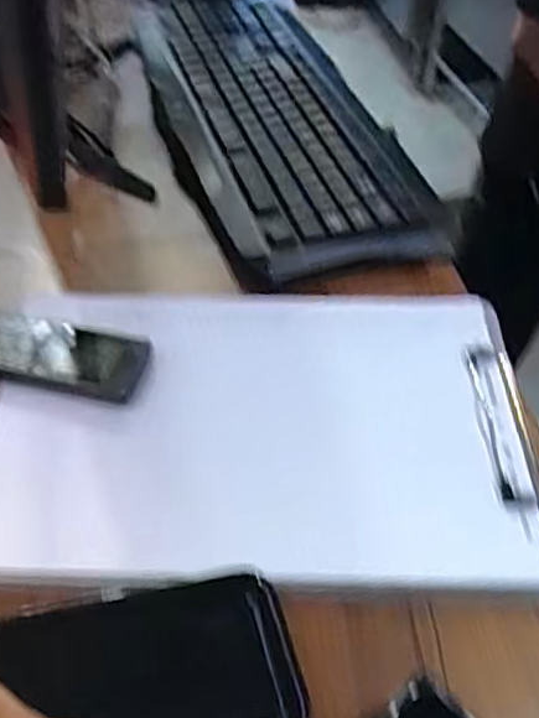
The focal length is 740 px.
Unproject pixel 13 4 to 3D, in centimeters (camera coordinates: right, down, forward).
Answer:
(-31.2, -42.2, 95.1)

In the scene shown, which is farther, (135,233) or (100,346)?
(135,233)

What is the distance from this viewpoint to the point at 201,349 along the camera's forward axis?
17.86 inches

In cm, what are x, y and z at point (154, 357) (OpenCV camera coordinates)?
(-7.0, 0.0, 44.6)

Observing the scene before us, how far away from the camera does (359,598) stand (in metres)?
0.344

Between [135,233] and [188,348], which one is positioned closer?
[188,348]

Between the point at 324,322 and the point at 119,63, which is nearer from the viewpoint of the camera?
the point at 324,322

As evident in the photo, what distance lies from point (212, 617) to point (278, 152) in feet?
1.279

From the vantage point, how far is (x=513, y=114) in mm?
1447

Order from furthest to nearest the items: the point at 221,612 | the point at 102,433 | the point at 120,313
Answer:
the point at 120,313 > the point at 102,433 > the point at 221,612

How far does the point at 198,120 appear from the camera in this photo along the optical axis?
63.4 cm

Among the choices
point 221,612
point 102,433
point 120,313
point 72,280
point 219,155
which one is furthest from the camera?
point 219,155

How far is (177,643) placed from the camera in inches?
13.54

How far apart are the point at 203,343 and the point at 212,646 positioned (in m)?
0.187

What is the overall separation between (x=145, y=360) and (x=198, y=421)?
0.160ft

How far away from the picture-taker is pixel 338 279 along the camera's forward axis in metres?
0.516

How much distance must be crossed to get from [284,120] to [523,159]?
89.3 centimetres

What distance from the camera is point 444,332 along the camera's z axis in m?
0.463

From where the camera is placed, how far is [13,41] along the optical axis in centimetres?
100.1

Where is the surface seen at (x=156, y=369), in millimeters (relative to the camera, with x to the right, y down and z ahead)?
(-68, 7, 443)

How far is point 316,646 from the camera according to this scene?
33.9cm

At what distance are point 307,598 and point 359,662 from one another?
39 millimetres

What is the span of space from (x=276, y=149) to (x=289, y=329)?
0.204 m
